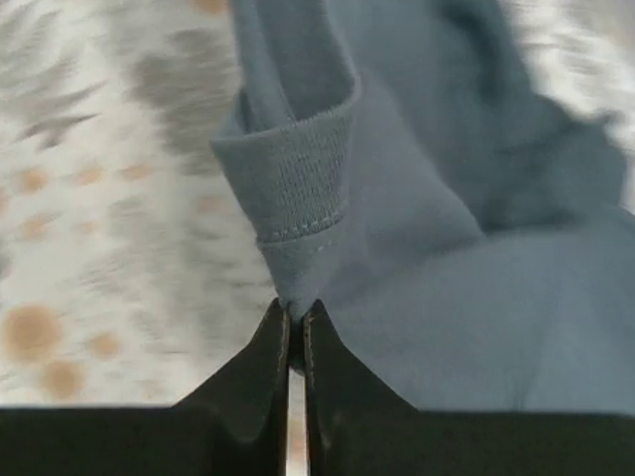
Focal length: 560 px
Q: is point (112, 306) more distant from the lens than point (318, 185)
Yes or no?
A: Yes
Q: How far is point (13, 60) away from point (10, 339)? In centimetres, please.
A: 21.9
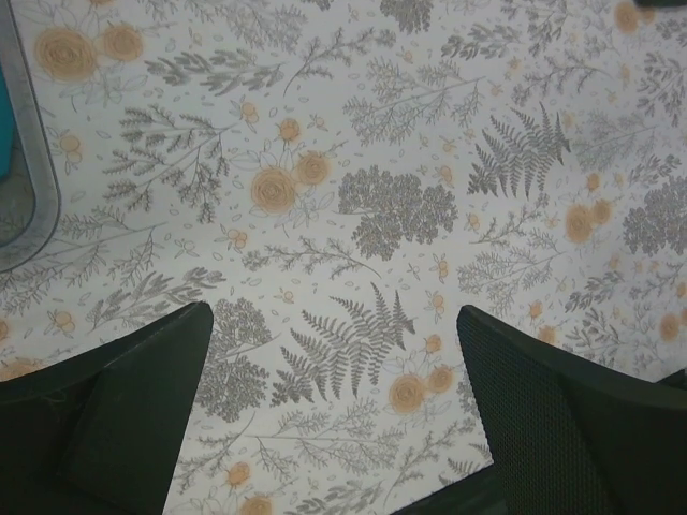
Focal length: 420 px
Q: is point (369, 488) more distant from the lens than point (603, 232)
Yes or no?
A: No
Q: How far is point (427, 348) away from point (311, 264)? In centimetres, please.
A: 15.0
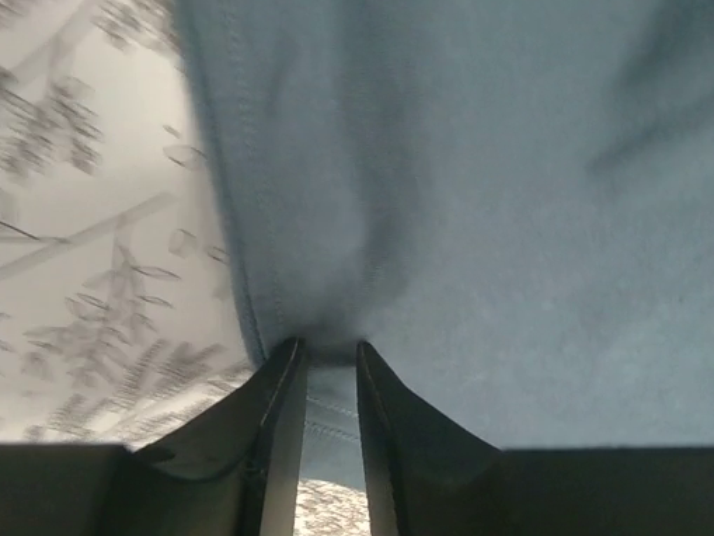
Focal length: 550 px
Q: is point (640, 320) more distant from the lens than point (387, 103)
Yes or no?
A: Yes
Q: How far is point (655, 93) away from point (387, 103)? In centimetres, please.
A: 6.7
